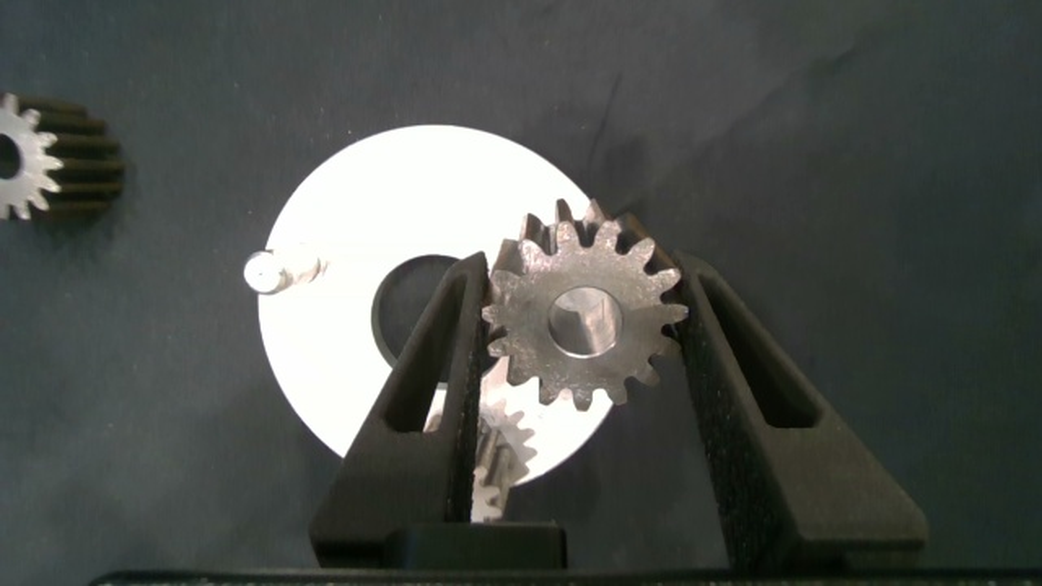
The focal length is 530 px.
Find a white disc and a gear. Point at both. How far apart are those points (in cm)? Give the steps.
White disc: at (429, 189), depth ≈ 18.1 cm
Gear: at (598, 349), depth ≈ 10.8 cm
Difference in the image plane ≈ 6.7 cm
Depth difference = 18.1 − 10.8 = 7.3 cm
Distance = √(difference in the image plane² + depth difference²) = √(6.7² + 7.3²) = 9.9 cm
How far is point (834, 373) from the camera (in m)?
0.19
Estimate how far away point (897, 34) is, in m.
0.16
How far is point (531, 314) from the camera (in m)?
0.10
